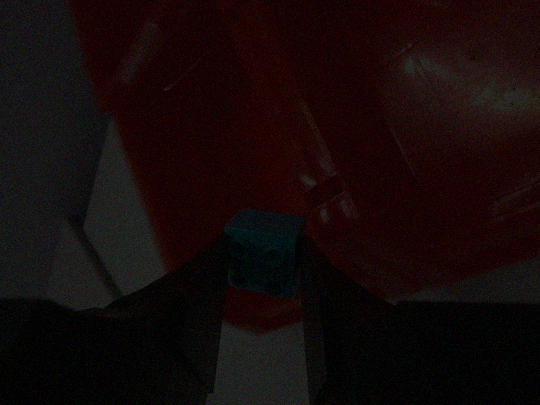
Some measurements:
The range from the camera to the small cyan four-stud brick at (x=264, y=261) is 139 mm.
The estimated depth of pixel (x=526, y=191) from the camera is 147 mm.
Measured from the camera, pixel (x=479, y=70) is 153 mm away.
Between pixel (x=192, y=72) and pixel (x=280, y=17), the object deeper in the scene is pixel (x=192, y=72).
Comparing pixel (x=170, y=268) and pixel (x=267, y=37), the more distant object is pixel (x=170, y=268).
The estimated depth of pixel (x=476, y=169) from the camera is 158 mm.
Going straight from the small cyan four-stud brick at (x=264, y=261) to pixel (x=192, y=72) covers 134 mm.
